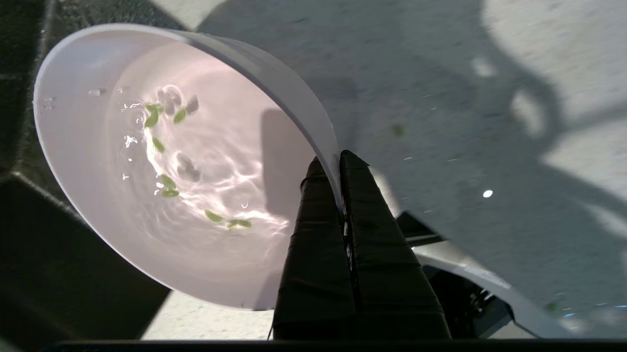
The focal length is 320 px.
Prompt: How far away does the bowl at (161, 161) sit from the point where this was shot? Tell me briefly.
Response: Looks like 16.3 centimeters.

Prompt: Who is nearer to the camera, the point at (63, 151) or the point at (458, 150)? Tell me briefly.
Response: That's the point at (63, 151).

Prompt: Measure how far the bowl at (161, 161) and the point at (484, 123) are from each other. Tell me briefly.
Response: Close to 17.8 centimeters.

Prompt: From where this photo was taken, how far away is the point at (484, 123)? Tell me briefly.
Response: About 18.1 centimeters.

